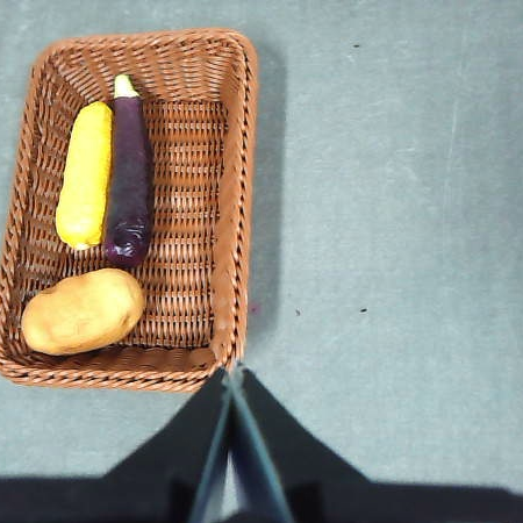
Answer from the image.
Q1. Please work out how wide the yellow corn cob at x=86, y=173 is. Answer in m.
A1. roughly 0.037 m

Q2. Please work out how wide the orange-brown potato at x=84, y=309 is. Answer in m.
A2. roughly 0.057 m

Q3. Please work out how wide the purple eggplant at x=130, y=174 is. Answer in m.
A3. roughly 0.033 m

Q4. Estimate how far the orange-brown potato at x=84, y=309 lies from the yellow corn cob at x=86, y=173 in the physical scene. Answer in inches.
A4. Approximately 4.6 in.

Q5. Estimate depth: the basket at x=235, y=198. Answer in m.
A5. Approximately 0.401 m.

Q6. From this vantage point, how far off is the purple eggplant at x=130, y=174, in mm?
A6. Approximately 426 mm.

